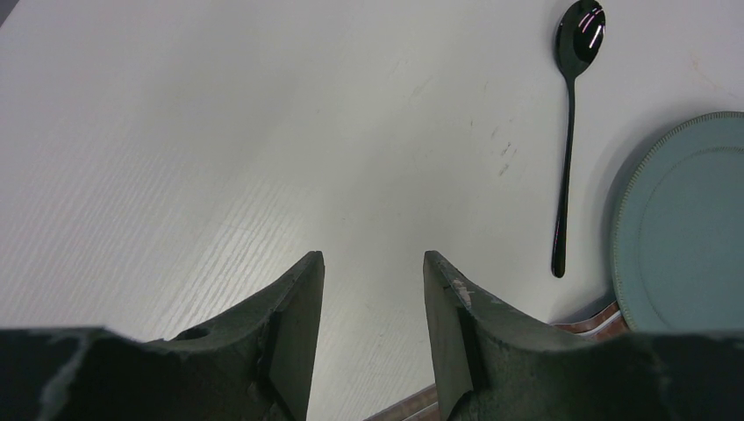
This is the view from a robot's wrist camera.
From the camera's view, to reach the slender black handle @ (x=559, y=241), which way must the teal plate @ (x=677, y=224) travel horizontally?
A. right B. left
B.
Is the black spoon @ (x=580, y=34) situated farther than 4.9 in from the tips of the gripper's fingers, straight-line?
A. Yes B. No
A.
To place the black spoon @ (x=580, y=34) at the teal plate @ (x=677, y=224), would a person move it down or up in the picture?
A. down B. up
A.
When the black spoon @ (x=580, y=34) is moved to the slender black handle @ (x=559, y=241), is the motion up or down in the image?
A. up B. down
B.
